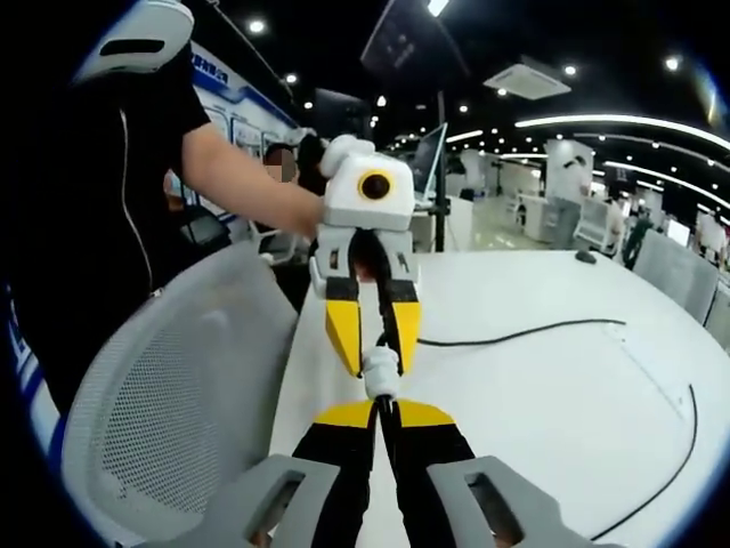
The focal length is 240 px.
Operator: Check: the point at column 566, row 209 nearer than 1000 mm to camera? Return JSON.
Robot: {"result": false}
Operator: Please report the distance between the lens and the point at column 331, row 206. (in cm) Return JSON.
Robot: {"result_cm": 19.1}
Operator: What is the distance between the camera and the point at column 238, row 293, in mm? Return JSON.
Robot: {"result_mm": 298}
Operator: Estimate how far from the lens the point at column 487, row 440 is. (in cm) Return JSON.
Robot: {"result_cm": 19.1}
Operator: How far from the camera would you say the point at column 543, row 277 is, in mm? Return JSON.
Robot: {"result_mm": 529}
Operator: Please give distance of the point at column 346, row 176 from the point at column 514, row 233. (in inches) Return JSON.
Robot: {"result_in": 191.6}
